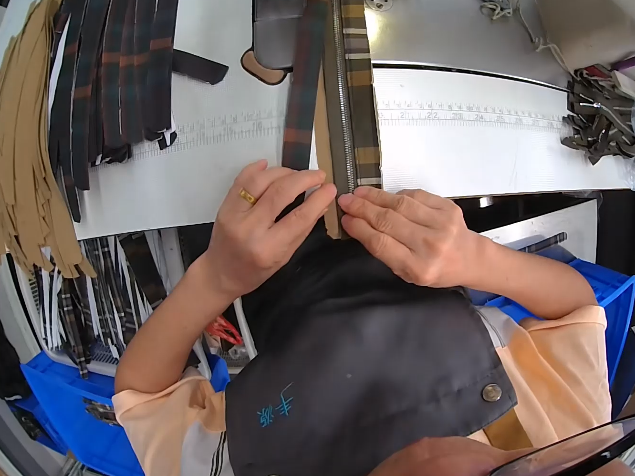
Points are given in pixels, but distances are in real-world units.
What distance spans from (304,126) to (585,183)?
344 millimetres

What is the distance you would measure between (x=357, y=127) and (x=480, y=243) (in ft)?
0.477

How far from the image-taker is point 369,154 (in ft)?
0.762

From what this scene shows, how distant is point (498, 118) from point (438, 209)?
134mm

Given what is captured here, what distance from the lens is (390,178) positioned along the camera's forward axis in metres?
0.241

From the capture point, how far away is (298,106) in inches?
8.69

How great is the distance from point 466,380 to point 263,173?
0.712ft

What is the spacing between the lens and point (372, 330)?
0.754ft

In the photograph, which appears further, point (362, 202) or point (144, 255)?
point (144, 255)

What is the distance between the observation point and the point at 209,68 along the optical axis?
0.212m

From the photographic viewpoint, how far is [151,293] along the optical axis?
0.375 meters

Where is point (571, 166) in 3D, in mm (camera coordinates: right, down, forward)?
(298, -83, 242)

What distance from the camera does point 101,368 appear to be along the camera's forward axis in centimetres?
42.5

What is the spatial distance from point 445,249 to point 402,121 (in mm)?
118

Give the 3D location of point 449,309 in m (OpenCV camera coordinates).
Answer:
(0.114, 0.063, 0.232)

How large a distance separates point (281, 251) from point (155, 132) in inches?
6.12

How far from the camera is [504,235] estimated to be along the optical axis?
53.0 centimetres

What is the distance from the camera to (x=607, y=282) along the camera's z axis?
0.392m

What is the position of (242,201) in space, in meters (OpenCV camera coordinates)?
(-0.054, -0.026, 0.207)

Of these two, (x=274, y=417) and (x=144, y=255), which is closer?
(x=274, y=417)

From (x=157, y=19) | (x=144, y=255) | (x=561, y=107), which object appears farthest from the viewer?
(x=144, y=255)

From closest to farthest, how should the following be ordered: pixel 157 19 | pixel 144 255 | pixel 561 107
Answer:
pixel 157 19 < pixel 561 107 < pixel 144 255
